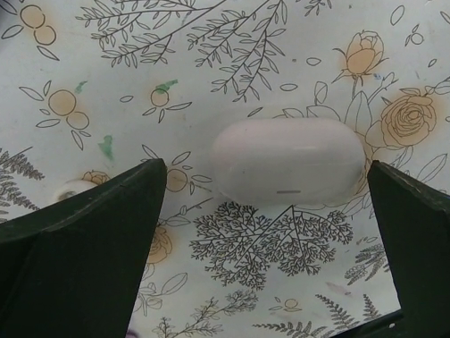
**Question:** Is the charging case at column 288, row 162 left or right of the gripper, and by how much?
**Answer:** 0.9 centimetres right.

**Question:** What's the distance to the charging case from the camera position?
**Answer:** About 14.4 centimetres.

